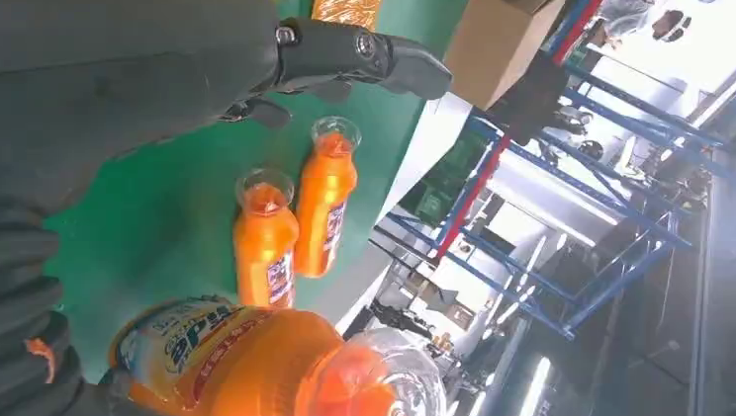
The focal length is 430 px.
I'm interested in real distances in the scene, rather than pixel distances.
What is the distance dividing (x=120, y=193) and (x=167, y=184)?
48 millimetres

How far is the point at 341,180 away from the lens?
0.56 metres

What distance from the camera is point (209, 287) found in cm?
51.7

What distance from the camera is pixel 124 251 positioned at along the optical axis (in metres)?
0.34

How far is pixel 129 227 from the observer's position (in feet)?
1.10

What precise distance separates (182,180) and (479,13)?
641mm

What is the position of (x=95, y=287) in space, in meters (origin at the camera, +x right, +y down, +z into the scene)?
(-0.222, 0.064, 0.335)

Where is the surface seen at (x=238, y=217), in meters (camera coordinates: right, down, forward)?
(-0.148, 0.011, 0.479)

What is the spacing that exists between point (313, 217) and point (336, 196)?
0.147 ft

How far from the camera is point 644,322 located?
3.01 metres

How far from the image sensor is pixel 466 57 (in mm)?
837

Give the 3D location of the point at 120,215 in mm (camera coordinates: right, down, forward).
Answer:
(-192, 6, 320)

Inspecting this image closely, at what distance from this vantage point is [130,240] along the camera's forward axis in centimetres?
34.4

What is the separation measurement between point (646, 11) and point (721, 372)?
217.1 centimetres

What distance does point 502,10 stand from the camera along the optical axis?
75.4 cm

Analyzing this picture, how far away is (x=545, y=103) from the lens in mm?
1767
